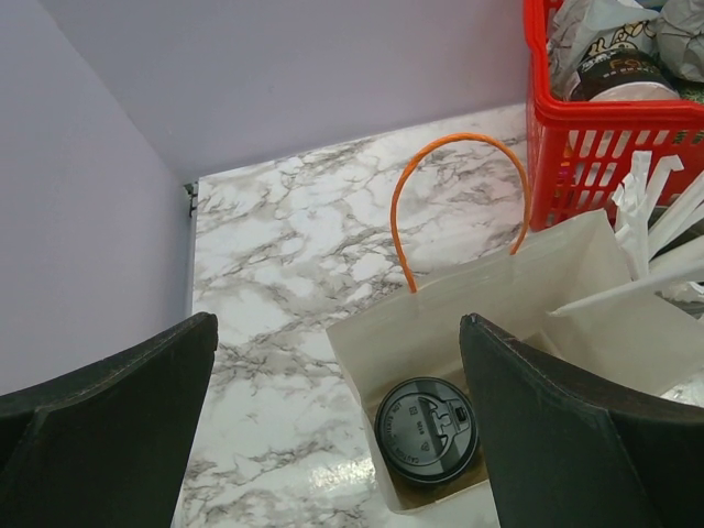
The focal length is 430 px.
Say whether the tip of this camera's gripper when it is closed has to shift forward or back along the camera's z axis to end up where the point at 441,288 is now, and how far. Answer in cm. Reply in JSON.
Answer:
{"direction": "forward", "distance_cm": 15.3}

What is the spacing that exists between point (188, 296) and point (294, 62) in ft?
1.243

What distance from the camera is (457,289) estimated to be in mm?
310

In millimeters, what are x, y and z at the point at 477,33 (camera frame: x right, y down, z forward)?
(178, -341, 618)

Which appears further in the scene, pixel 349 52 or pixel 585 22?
pixel 349 52

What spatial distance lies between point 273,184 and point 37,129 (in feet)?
1.097

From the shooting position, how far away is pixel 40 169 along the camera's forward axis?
44.4cm

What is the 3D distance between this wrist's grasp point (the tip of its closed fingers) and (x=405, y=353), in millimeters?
228

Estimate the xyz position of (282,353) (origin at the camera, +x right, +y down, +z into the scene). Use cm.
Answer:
(-9.6, 11.1, 56.7)

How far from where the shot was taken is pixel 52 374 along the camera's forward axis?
0.402m

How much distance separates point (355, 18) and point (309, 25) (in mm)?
63

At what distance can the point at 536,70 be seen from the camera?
0.411 m

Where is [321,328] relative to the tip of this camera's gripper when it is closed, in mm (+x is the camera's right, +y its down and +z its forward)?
(-38, 60, 426)

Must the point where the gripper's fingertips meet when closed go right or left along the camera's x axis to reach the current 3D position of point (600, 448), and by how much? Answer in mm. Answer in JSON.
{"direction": "right", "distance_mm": 44}

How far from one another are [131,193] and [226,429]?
1.155ft

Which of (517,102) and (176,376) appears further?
(517,102)

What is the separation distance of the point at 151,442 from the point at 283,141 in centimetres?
68.5

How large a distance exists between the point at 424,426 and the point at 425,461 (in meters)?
0.028

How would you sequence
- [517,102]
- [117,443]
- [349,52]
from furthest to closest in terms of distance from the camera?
[517,102] > [349,52] > [117,443]

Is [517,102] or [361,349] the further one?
[517,102]

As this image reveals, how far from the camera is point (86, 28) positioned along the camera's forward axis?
1.750 feet

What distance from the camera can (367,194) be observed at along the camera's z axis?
677 mm

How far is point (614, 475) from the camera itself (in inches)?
2.43

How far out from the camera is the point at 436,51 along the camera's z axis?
632 mm

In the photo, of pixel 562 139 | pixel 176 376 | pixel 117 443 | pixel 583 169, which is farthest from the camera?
pixel 583 169

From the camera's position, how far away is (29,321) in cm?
39.0

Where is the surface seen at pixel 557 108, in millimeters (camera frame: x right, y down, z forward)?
(180, -143, 381)
